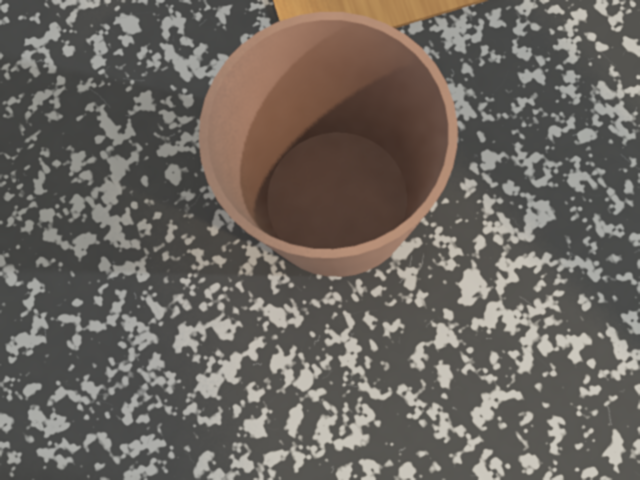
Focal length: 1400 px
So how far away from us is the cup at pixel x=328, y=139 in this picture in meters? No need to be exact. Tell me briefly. The cup at pixel x=328, y=139 has a depth from the camera of 0.56 m.
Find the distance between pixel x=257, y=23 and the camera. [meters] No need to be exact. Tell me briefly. The distance between the lens and pixel x=257, y=23 is 0.58 m.
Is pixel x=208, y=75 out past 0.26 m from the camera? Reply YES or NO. YES
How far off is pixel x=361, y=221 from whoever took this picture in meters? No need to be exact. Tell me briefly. From the viewpoint of this photo, pixel x=361, y=221 is 0.55 m away.
